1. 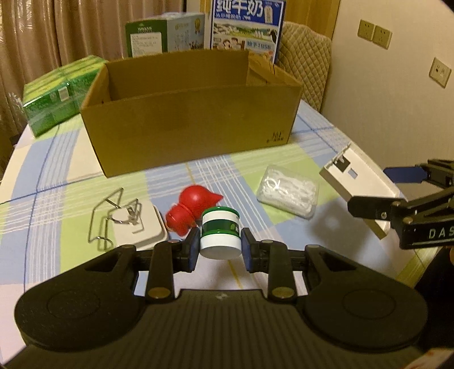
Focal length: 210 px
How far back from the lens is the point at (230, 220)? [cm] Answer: 14.7
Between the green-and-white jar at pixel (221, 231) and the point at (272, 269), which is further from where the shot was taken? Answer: green-and-white jar at pixel (221, 231)
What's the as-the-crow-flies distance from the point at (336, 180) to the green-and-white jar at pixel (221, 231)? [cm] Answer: 11.1
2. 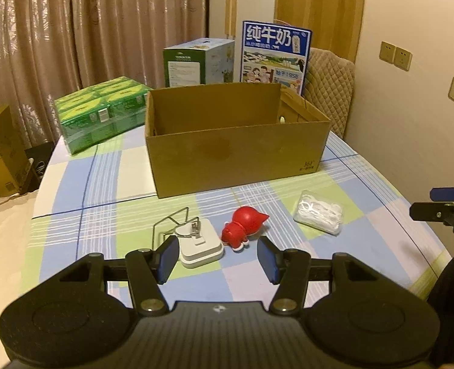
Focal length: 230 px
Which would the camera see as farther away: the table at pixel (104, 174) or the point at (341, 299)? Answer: table at pixel (104, 174)
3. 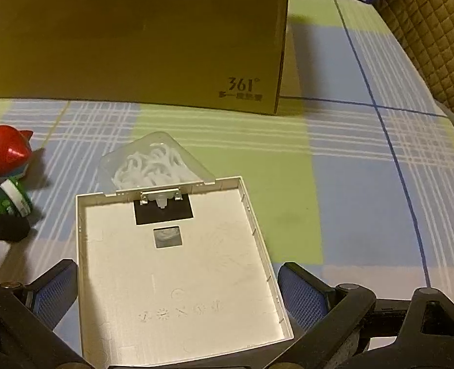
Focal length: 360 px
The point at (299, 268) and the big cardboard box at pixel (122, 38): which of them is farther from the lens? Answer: big cardboard box at pixel (122, 38)
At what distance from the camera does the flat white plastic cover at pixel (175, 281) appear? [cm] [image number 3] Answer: 14.2
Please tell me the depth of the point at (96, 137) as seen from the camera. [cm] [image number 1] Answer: 25.1
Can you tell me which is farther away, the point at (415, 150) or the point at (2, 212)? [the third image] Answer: point at (415, 150)
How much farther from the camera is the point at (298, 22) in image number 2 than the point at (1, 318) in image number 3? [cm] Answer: 60.7
